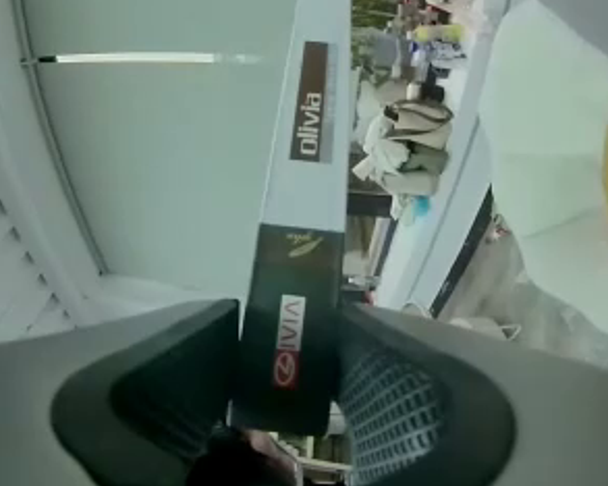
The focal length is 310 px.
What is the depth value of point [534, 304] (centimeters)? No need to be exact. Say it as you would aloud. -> one hundred nineteen centimetres
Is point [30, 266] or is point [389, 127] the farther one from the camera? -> point [30, 266]
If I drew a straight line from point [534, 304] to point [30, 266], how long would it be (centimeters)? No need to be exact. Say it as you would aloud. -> three hundred six centimetres
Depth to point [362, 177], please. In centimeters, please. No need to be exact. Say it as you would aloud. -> one hundred fifty-two centimetres
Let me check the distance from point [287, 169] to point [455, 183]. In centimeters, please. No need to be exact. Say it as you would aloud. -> one hundred forty-four centimetres
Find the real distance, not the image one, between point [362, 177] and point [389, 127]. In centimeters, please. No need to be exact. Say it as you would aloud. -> thirty-four centimetres
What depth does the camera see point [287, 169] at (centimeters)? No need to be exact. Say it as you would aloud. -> twelve centimetres
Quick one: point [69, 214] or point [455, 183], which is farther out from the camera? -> point [69, 214]
